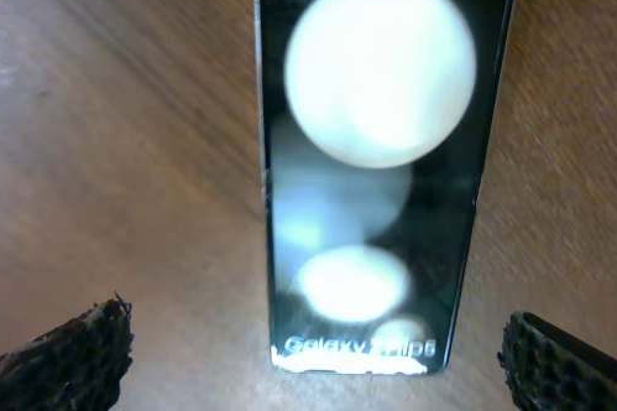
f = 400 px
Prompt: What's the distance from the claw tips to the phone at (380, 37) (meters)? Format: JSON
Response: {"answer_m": 0.083}

